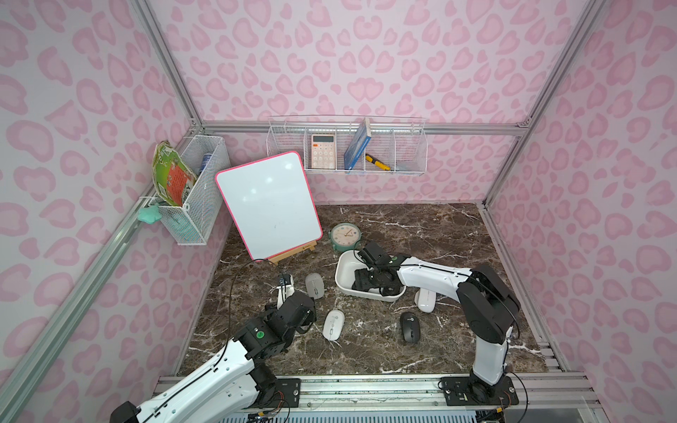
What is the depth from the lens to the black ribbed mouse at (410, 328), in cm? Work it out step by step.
Edge pixels: (410, 312), (410, 343)
Real size ≈ 9.8 cm
Apparent size = 343 - 312 = 31 px
Focal length ≈ 260 px
Distance = focal length × real size / apparent size = 260 × 9.8 / 31 = 82.2 cm
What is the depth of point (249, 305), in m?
0.926
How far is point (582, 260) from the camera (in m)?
0.787
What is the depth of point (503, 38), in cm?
78.0
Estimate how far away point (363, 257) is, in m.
0.766
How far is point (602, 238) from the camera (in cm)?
72.6
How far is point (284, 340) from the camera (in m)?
0.574
